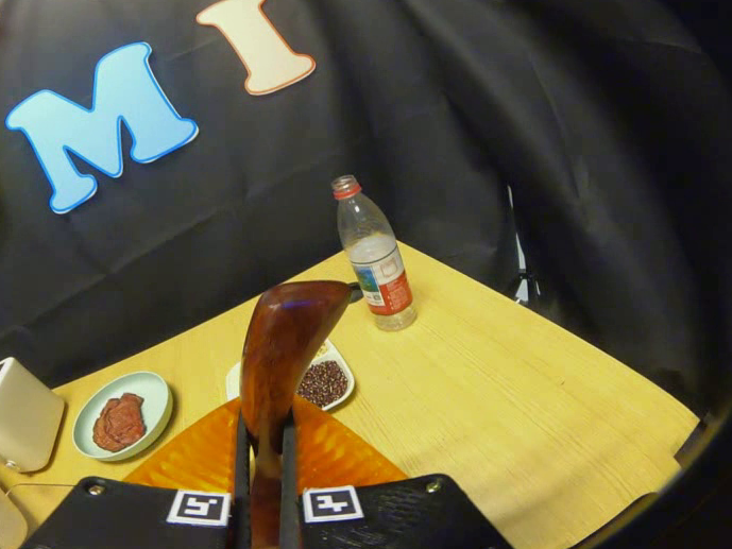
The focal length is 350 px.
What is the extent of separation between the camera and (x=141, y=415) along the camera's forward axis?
387 millimetres

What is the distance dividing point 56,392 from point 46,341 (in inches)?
5.83

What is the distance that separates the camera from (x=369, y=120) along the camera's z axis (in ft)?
2.193

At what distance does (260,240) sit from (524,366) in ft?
1.792

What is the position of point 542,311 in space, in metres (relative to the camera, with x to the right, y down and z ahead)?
(0.433, 0.104, 0.738)

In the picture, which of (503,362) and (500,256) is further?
(500,256)

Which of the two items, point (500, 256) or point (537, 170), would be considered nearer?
point (537, 170)

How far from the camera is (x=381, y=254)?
37.3 cm

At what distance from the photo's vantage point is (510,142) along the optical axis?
1.885 feet

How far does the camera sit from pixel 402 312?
1.363 feet

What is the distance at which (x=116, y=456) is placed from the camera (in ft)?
0.983

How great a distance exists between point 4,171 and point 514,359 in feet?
3.068

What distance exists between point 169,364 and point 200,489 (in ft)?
1.718

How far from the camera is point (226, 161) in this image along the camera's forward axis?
0.584 metres

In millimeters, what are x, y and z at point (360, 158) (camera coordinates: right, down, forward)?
(-1, -275, 693)

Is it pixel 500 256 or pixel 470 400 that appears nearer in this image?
pixel 470 400

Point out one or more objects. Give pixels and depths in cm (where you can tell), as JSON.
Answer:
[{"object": "wooden spoon", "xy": [282, 366], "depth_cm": 9.5}, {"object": "desk", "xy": [534, 440]}, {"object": "plate", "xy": [148, 392], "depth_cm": 42.5}, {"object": "bottle", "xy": [377, 255], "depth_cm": 37.2}, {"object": "holder", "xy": [9, 414], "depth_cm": 26.0}]

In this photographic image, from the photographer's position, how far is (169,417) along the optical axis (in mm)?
378
